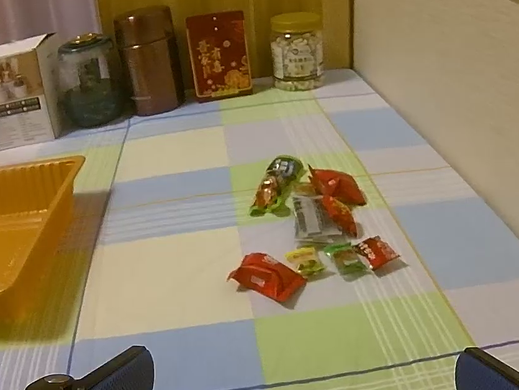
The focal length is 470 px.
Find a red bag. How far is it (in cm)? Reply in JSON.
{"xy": [259, 270], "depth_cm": 42.4}
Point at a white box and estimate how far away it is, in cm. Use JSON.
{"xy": [18, 74], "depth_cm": 66.9}
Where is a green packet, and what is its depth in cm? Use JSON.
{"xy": [283, 170], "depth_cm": 58.1}
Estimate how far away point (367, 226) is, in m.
0.504
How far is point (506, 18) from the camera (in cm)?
41.4
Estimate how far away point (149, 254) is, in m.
0.486
